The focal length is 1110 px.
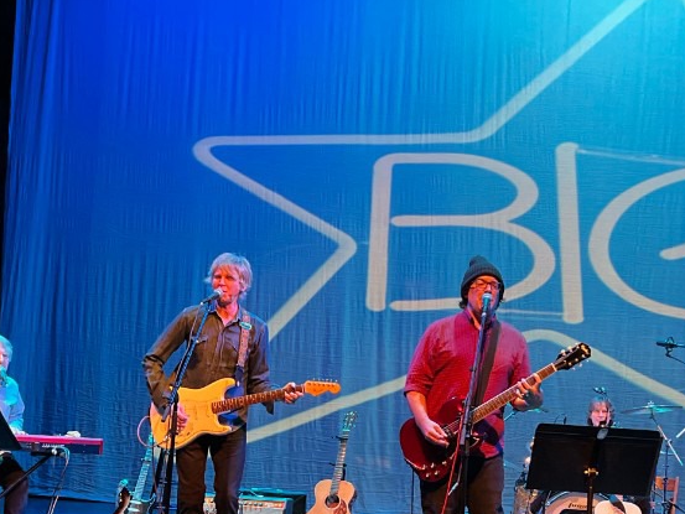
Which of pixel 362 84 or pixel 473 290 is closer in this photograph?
pixel 473 290

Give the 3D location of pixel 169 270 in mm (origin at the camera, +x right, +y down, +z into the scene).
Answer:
(-1773, 152, 11665)

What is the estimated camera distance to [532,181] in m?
11.1

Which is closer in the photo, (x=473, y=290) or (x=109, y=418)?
(x=473, y=290)

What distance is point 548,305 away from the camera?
10.9 metres

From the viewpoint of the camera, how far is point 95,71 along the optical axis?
40.0 ft

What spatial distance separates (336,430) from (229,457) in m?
3.98

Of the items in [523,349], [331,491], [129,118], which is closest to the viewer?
[523,349]

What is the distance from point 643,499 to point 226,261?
14.8ft

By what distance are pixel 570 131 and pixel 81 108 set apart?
16.7 ft

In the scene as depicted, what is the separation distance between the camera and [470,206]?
1120cm

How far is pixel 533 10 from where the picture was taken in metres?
11.4

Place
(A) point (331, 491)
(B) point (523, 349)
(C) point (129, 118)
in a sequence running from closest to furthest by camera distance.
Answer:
(B) point (523, 349) < (A) point (331, 491) < (C) point (129, 118)

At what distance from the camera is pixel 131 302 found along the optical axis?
38.3 ft

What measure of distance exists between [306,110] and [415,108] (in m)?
1.13

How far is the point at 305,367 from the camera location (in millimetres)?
11304

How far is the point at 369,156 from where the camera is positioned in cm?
1150

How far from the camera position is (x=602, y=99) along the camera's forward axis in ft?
36.5

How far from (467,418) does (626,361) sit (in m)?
4.78

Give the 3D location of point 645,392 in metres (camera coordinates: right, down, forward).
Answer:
(2.94, 1.30, 10.51)

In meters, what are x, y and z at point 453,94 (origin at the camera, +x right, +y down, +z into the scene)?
(1.14, -1.64, 11.45)

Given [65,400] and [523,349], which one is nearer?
[523,349]

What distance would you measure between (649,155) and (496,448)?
5201 millimetres
